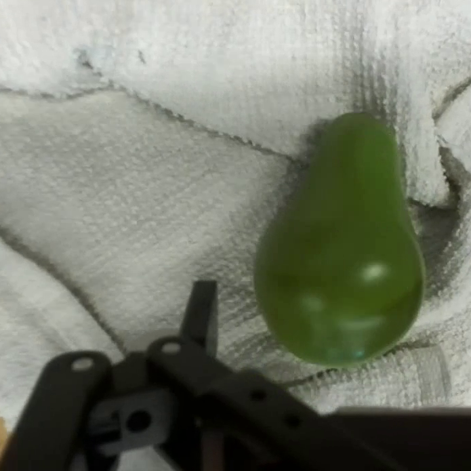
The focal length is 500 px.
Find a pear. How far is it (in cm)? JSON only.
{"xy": [341, 254], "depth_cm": 15.6}
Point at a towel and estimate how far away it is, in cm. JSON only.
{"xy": [93, 158], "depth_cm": 19.1}
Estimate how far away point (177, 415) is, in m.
0.113
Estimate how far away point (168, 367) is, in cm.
10.8
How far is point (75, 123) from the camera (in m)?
0.184
